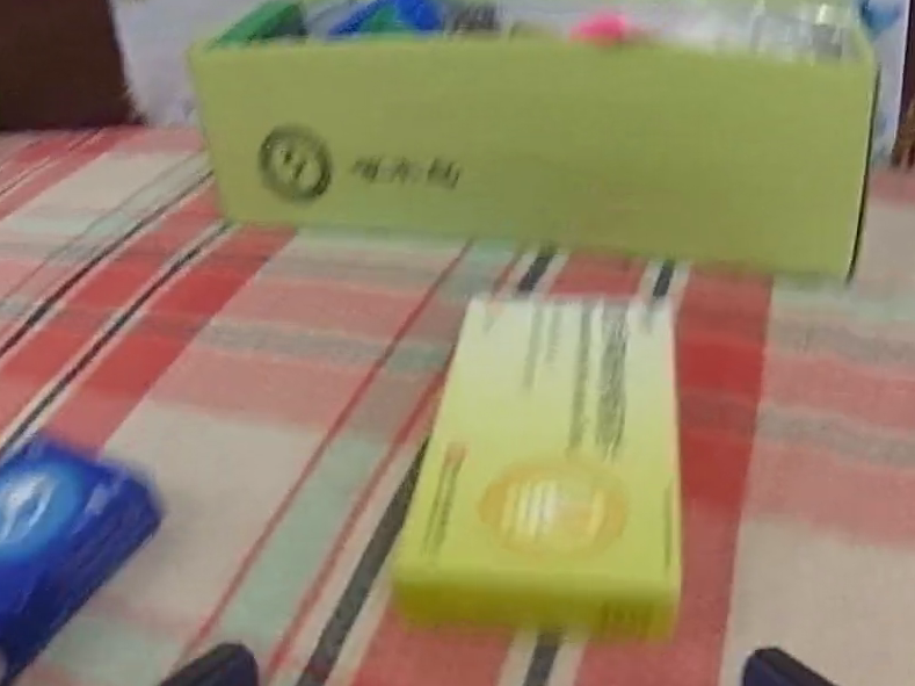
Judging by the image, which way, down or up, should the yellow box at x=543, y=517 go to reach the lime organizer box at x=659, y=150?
up
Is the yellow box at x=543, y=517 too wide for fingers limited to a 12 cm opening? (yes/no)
no
